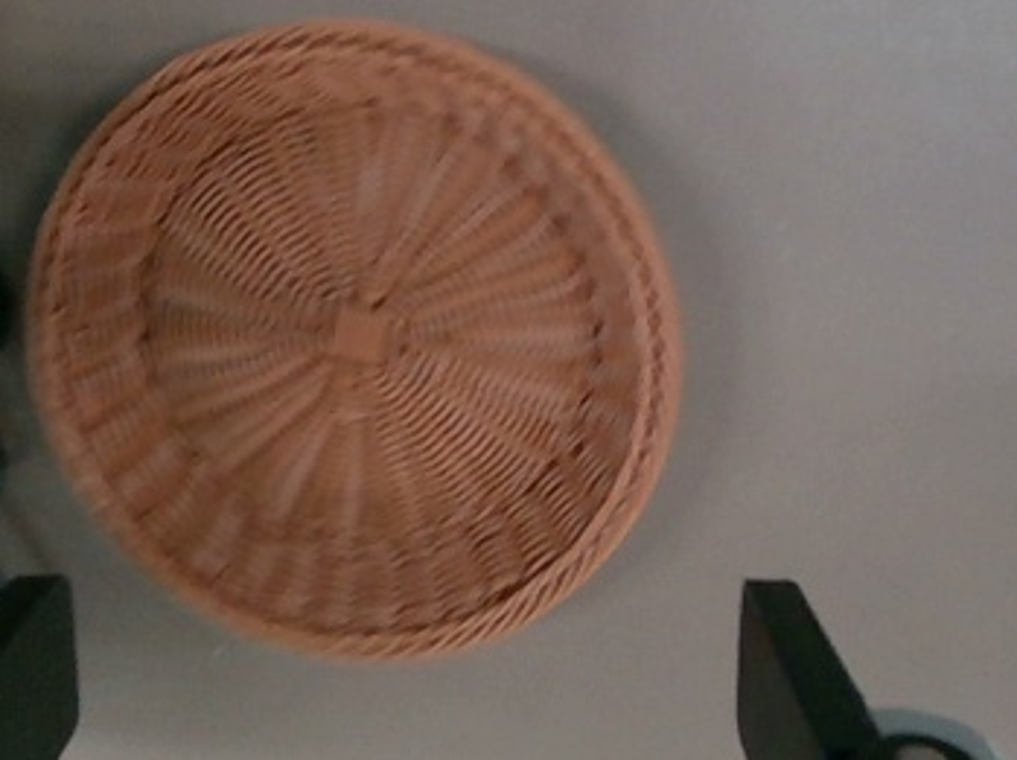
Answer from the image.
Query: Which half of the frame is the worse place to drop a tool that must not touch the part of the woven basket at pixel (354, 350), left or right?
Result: Left.
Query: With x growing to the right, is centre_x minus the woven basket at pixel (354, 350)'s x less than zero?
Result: No.
